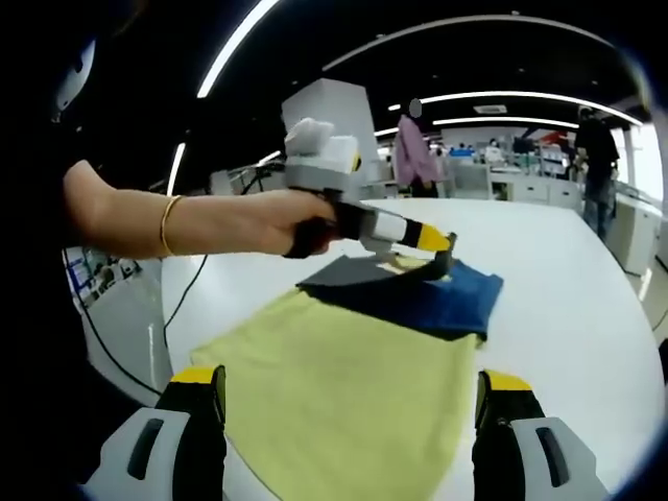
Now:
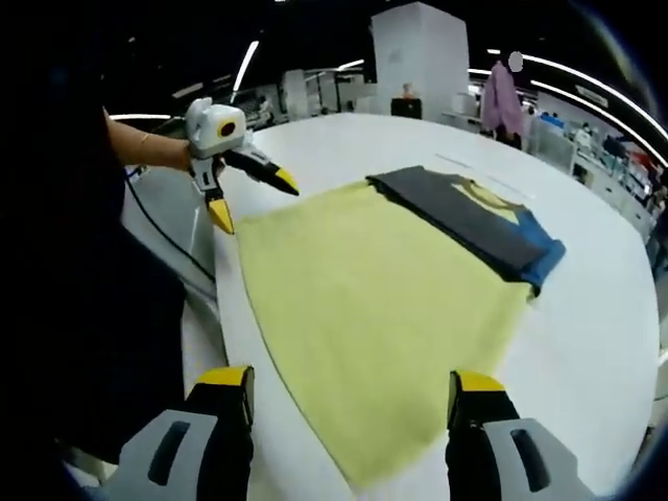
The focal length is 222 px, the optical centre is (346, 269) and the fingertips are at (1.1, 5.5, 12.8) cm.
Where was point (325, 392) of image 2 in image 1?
[311, 493]
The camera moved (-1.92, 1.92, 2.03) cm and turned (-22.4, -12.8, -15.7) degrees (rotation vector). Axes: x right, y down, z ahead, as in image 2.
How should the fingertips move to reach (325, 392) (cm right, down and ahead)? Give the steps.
Match in image 1: (311, 493)
Lens distortion: too large to triangulate
Depth by eye: about 14.0 cm
Right of the camera: about -1.6 cm
Down from the camera: about 8.8 cm
From the fingertips = (right, down, depth) - fingertips = (-1.6, 8.8, 14.0) - (1.1, 5.5, 12.8) = (-2.7, 3.3, 1.2) cm
Would closing now pinch that exact spot? no
